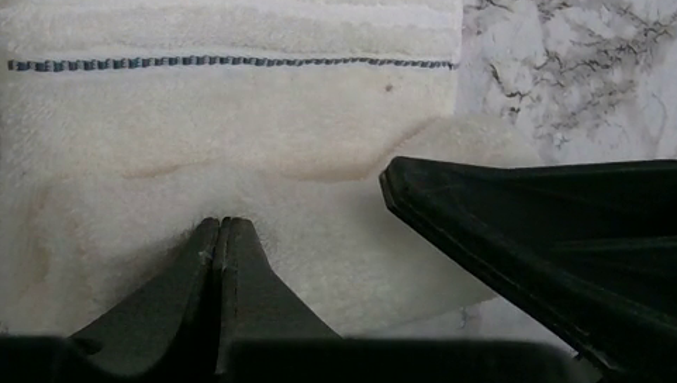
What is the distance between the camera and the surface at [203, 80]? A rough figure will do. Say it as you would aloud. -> fifteen centimetres
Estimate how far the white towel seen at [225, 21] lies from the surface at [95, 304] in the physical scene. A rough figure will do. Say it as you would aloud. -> eight centimetres
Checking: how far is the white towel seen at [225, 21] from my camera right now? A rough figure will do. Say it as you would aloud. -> fifteen centimetres
